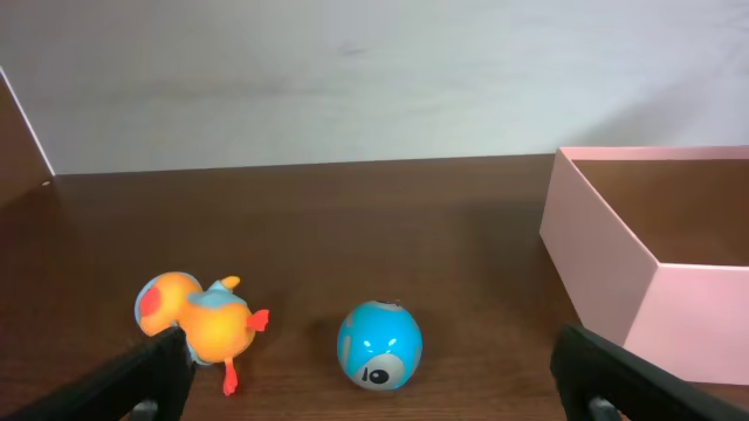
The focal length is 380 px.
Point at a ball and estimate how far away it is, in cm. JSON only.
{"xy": [378, 333], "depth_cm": 24.4}
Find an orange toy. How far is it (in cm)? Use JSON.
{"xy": [212, 315], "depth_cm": 27.3}
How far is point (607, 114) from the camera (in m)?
0.585
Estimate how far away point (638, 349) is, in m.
0.253
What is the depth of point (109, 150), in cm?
61.1
